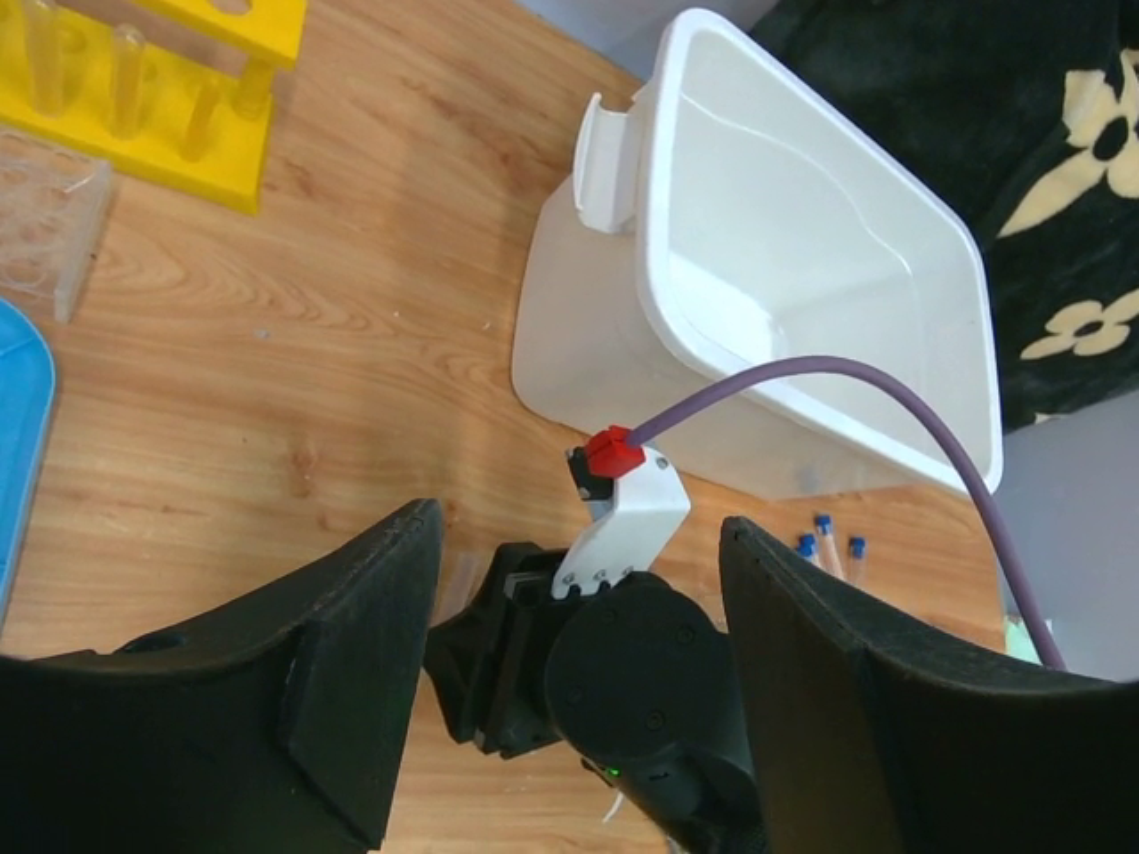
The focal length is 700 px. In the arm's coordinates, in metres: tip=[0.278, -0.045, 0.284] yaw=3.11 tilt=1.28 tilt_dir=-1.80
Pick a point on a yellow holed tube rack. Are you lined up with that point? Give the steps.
Yellow holed tube rack: at (84, 84)
Where the gripper would land if lowered straight down: (288, 608)
Error right in the image ≈ -0.148 m
Error up in the image ≈ 0.250 m
Image right, in the arm's axes = (cos(yaw), sin(yaw)) = (cos(3.11), sin(3.11)) = (-1.000, 0.032)
Image up, in the arm's axes = (-sin(yaw), cos(yaw)) = (-0.032, -1.000)
Move = error right · image right + error up · image up = -0.148 · (-1.000, 0.032) + 0.250 · (-0.032, -1.000) = (0.140, -0.255) m
Target = tip + move = (0.278, -0.045) + (0.140, -0.255) = (0.418, -0.300) m
Length of the move = √(0.140² + (-0.255)²) = 0.291 m
Lined up (within 0.02 m)? 0.291 ≥ 0.02, so no
